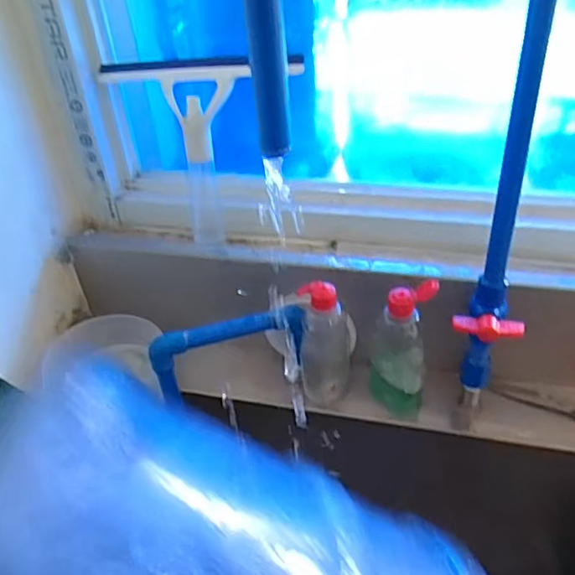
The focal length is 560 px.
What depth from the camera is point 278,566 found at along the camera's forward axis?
0.322m

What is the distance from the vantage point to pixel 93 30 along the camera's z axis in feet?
2.174

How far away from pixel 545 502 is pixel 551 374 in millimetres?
319

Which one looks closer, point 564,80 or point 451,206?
point 451,206

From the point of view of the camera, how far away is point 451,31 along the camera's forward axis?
1.915 meters

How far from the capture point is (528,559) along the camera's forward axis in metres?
0.887

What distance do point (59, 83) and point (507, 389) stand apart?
0.650 m

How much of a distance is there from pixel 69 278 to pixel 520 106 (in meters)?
0.593

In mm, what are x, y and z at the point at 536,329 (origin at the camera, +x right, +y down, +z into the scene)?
(300, 51, 678)

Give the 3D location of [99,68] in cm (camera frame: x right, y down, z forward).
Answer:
(-22.8, -26.5, 68.1)

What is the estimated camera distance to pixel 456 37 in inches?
75.63

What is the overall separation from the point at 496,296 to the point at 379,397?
200 millimetres

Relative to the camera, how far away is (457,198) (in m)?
0.683

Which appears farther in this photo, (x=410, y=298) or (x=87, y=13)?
(x=87, y=13)

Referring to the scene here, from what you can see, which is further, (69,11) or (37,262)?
(37,262)

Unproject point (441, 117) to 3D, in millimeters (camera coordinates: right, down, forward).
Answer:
(572, -631, 2093)

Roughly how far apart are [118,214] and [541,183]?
0.602 m

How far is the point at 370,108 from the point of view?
2.133m

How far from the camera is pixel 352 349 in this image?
682 millimetres

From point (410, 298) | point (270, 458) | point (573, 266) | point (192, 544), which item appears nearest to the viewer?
point (192, 544)

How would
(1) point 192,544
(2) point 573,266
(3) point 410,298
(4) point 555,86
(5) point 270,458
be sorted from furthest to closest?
(4) point 555,86 → (2) point 573,266 → (3) point 410,298 → (5) point 270,458 → (1) point 192,544

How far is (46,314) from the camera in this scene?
72.4 centimetres

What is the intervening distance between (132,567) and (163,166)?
733 millimetres
